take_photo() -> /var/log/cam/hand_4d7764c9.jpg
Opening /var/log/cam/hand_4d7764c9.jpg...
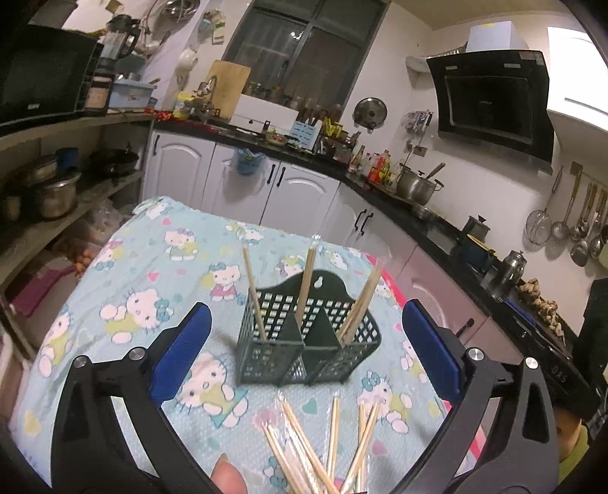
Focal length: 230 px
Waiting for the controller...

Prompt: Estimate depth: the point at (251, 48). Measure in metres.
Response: 1.472 m

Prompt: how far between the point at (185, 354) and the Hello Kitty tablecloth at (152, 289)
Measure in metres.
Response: 0.342 m

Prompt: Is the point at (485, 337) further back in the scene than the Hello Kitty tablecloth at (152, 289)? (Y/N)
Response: Y

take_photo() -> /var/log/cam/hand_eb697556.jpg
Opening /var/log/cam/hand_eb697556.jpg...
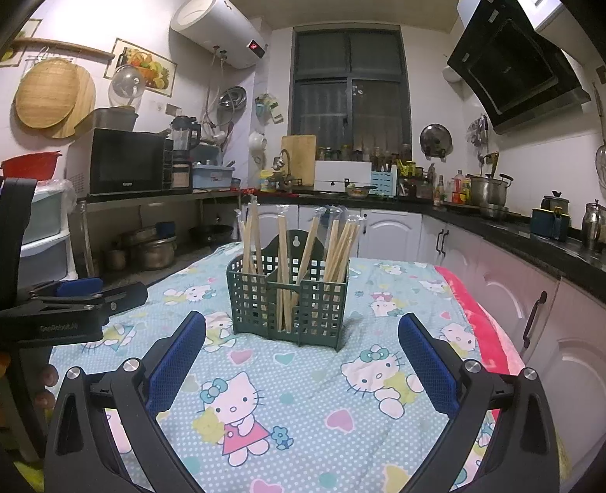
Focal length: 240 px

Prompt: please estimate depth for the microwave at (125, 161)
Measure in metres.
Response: 0.717 m

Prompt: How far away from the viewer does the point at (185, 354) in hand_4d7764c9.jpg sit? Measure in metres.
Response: 0.078 m

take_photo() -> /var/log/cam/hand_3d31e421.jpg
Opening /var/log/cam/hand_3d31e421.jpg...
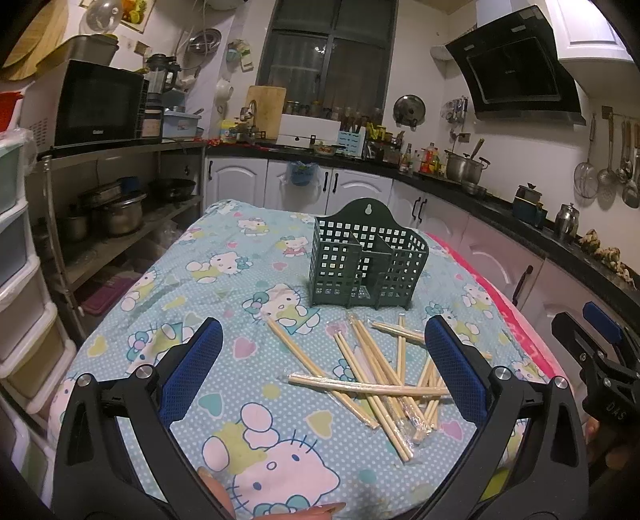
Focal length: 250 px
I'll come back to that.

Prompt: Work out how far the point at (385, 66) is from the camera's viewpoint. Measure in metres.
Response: 1.685 m

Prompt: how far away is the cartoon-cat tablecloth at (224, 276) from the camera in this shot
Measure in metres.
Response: 0.405 m

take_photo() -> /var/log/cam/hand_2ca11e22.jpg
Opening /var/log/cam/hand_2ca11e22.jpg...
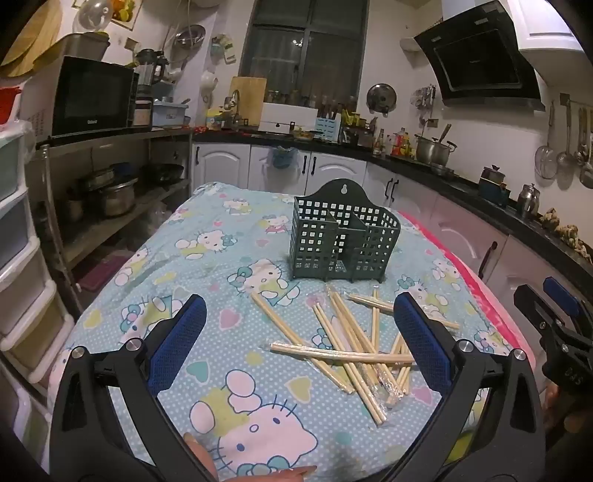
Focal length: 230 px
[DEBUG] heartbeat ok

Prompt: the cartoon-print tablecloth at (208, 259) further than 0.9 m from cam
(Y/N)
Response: N

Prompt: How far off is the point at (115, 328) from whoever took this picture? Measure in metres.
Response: 0.204 m

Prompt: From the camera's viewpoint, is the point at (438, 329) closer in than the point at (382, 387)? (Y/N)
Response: Y

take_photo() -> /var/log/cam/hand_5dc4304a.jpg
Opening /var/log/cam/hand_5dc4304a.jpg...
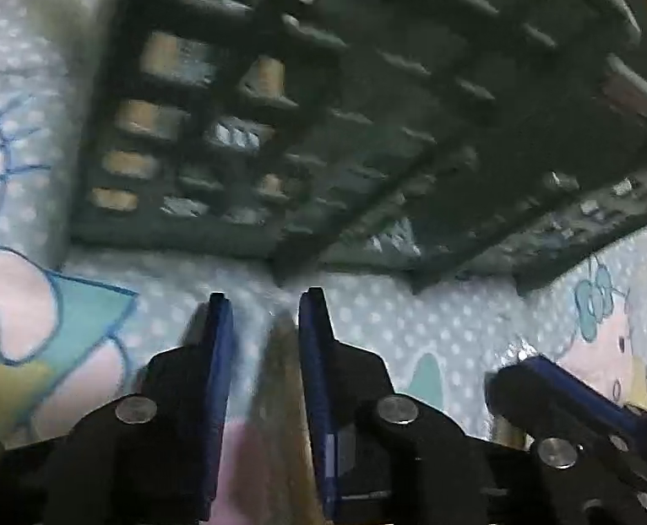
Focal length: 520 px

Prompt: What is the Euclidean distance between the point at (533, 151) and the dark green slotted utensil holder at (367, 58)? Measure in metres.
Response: 0.058 m

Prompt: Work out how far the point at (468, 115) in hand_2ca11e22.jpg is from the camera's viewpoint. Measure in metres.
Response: 1.060 m

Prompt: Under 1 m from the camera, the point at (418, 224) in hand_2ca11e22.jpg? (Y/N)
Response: Y

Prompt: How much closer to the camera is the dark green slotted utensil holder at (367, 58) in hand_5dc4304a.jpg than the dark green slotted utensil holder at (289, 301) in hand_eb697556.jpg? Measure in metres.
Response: 0.272 m

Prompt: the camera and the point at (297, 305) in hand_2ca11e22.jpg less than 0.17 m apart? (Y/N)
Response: N

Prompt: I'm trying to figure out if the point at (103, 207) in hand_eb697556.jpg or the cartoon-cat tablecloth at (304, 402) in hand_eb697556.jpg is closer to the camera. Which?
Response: the cartoon-cat tablecloth at (304, 402) in hand_eb697556.jpg

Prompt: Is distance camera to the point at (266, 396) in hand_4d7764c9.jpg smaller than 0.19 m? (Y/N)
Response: N

